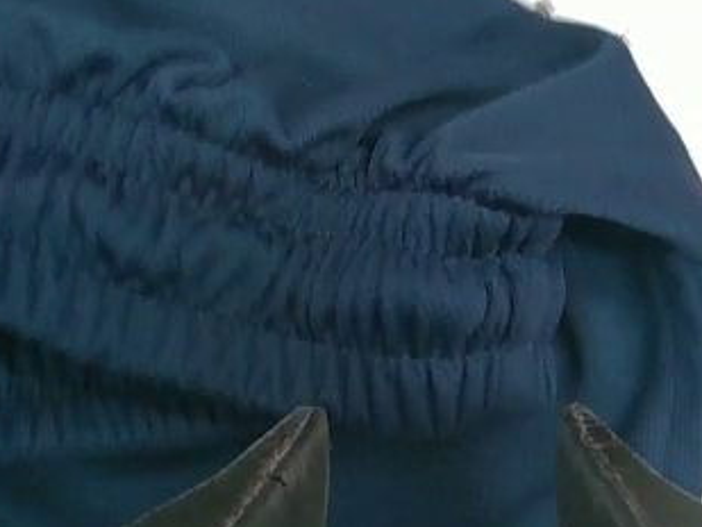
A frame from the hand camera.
Work out how far the spot at 405,78 is from the camera's viewpoint.
A) 42.1 cm B) 20.4 cm
B
How far is it from the spot at 112,69 over to the spot at 641,435?
A) 7.2 cm B) 12.7 cm
B
Would the spot at 569,385 be more than 30 cm from the camera in this shot?
A) Yes B) No
B
